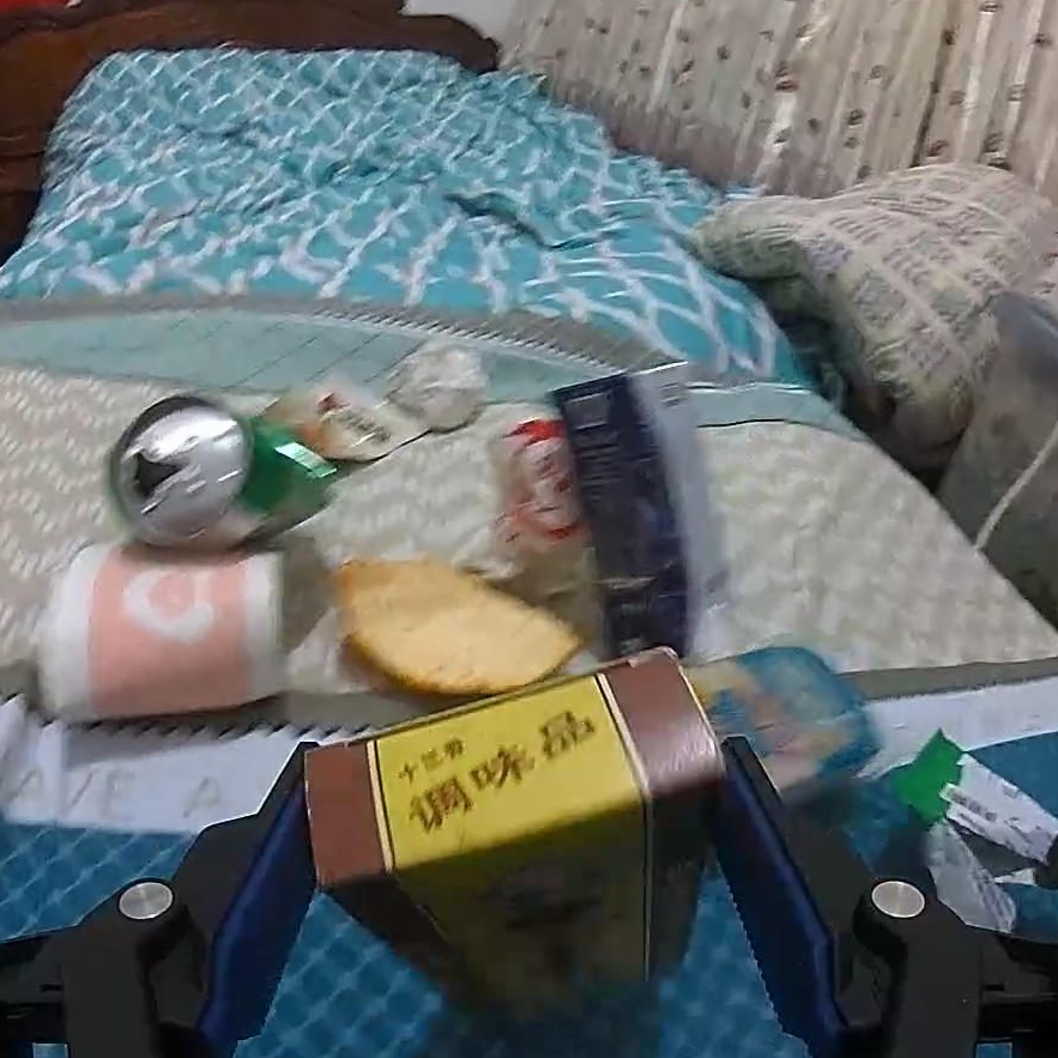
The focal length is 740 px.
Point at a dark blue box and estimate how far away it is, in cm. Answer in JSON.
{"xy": [635, 506], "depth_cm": 28.0}
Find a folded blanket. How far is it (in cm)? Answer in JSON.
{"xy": [881, 278], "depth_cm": 68.1}
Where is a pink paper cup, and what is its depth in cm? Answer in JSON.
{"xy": [162, 638], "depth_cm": 22.1}
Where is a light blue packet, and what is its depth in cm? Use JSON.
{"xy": [785, 709], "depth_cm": 26.4}
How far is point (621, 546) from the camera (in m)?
0.291
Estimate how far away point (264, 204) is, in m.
0.933
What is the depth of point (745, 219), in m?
0.815
